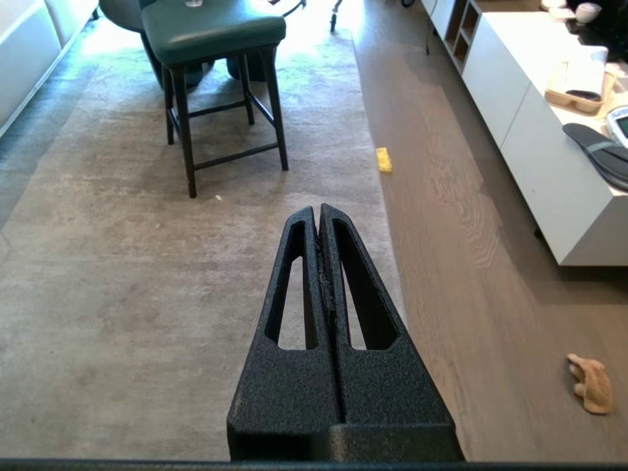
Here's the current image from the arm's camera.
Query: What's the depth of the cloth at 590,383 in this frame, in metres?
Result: Its depth is about 1.075 metres.
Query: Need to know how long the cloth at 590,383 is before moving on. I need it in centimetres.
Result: I make the cloth at 590,383 about 14.0 centimetres.
